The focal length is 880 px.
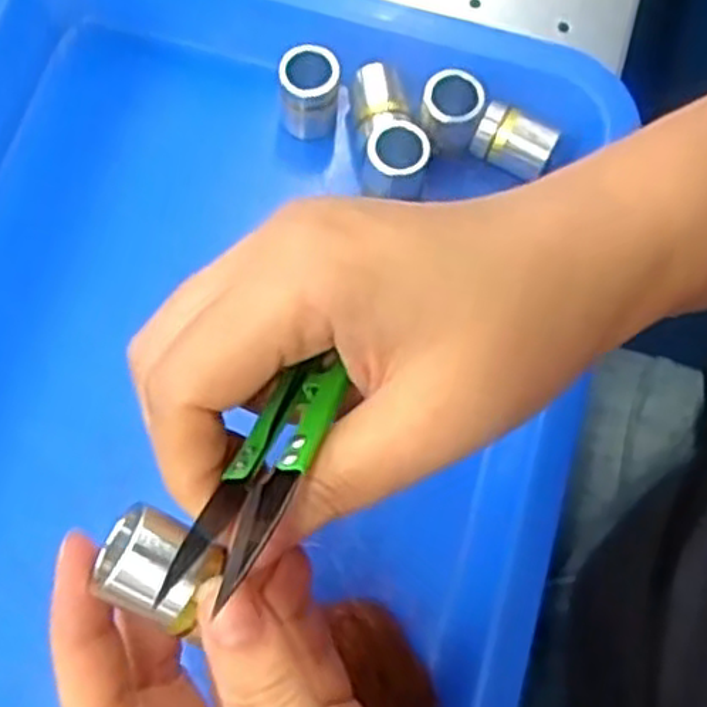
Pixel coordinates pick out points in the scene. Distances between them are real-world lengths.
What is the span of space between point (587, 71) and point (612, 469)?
0.23 metres

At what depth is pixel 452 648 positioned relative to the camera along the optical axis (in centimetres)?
29.6

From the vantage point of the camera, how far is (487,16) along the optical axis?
0.39 meters

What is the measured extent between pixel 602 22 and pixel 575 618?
0.860 feet

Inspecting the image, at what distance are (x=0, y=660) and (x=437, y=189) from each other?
23.6 centimetres

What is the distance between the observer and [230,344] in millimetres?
178

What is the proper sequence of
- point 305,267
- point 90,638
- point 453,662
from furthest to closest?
point 453,662 → point 90,638 → point 305,267

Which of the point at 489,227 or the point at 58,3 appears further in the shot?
the point at 58,3

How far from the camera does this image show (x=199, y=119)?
1.195ft

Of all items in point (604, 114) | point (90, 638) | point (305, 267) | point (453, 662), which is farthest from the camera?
point (604, 114)

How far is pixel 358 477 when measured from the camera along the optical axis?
19.1 centimetres

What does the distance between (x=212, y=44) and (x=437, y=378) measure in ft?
0.76

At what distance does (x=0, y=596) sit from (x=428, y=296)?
207mm

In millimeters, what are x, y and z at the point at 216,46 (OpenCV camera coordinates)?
(-56, -126, 363)

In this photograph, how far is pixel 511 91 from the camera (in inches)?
13.64

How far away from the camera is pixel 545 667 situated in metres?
0.41

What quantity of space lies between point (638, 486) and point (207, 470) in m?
0.35

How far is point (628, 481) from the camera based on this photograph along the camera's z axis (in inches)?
19.18

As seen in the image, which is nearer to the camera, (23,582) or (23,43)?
(23,582)

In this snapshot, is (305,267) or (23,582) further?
(23,582)

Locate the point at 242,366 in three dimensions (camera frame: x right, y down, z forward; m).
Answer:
(-0.023, 0.003, 0.180)

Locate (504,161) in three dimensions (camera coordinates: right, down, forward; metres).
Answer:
(0.058, -0.074, 0.345)

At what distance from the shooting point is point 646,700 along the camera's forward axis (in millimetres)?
337
